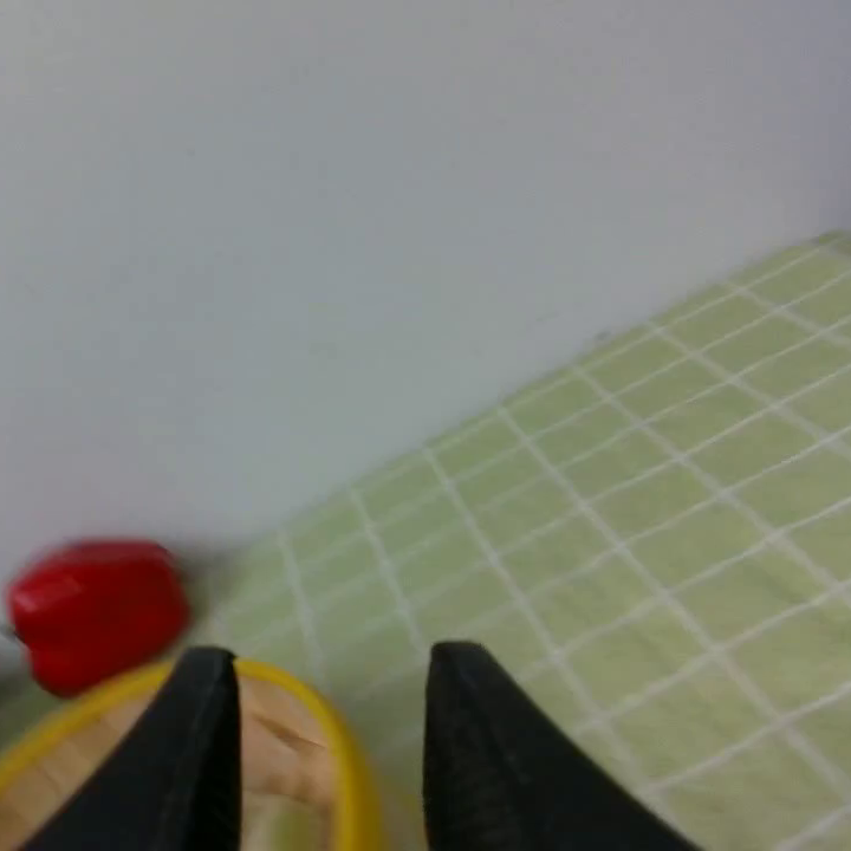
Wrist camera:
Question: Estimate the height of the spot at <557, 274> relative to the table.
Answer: 44 millimetres

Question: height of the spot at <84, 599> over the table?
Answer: 21 millimetres

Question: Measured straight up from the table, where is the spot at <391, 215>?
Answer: 116 millimetres

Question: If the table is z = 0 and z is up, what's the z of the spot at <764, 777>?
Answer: 0 millimetres

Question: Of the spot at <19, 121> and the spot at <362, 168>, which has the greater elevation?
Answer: the spot at <19, 121>

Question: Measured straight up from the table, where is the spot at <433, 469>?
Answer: 0 millimetres

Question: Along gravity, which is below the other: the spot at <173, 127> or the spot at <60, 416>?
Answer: the spot at <60, 416>

